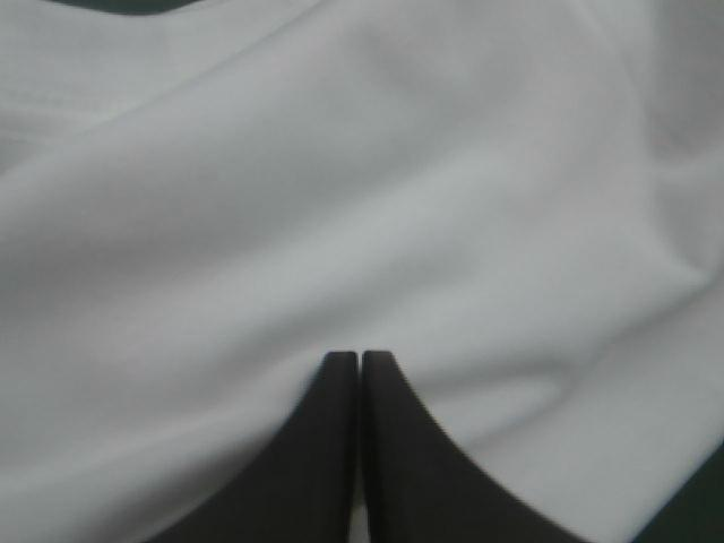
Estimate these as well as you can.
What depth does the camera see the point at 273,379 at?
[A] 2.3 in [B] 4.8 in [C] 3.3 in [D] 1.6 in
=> B
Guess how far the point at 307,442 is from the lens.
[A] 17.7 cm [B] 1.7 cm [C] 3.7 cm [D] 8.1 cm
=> D
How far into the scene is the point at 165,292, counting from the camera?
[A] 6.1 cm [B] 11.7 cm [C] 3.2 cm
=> B
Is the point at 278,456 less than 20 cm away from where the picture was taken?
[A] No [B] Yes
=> B
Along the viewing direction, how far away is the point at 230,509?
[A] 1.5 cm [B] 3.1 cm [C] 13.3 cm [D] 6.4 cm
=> D
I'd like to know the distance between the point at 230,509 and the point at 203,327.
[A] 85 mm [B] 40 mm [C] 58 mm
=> C
